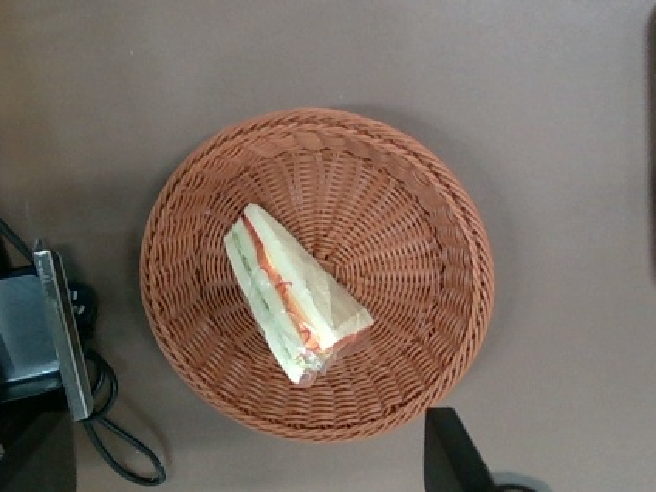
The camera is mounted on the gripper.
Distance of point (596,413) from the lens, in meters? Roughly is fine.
0.57
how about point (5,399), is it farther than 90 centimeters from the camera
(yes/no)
No.
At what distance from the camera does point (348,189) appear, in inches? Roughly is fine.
20
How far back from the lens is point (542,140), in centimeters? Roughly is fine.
50
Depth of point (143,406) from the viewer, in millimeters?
612
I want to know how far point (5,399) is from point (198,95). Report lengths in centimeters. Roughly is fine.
31
